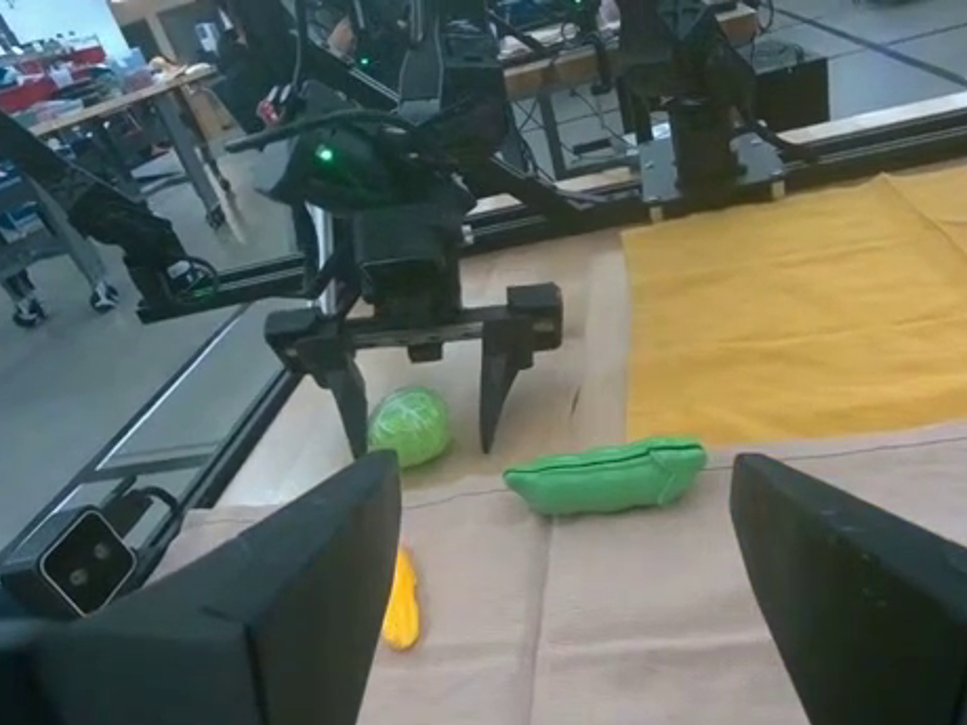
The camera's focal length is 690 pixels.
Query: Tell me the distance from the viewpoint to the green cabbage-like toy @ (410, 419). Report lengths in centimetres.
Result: 39.6
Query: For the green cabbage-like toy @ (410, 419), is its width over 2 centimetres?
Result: Yes.
